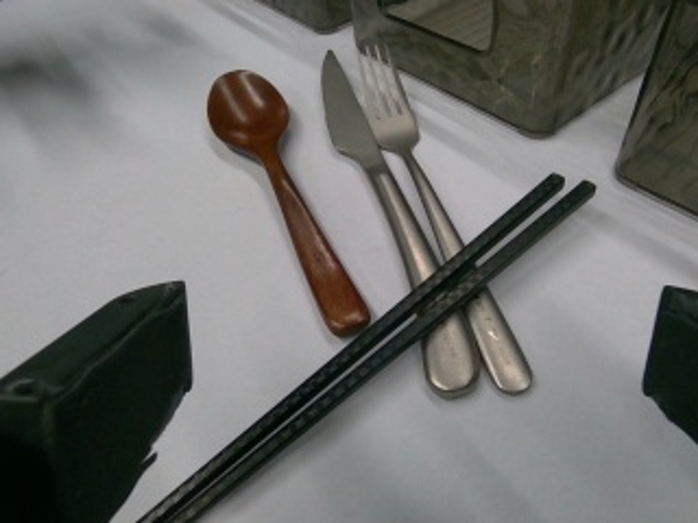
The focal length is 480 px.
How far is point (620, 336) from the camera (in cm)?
15.4
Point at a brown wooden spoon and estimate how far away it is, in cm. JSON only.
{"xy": [247, 110], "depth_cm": 24.2}
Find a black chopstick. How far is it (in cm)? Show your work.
Position in the image: (454, 286)
Edge pixels: (355, 338), (380, 368)
Span in the image = √((380 − 355)² + (368 − 338)²) = 39 px
Actual span ≈ 1.3 cm
Distance from the camera = focal length × actual span ÷ span in the image = 480 × 1.3 ÷ 39 = 16.0 cm
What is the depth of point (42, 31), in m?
0.393
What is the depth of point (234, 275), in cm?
19.1
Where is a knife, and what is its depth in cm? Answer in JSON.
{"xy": [450, 354], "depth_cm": 15.4}
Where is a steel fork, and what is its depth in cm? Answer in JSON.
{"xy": [395, 129], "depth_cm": 24.0}
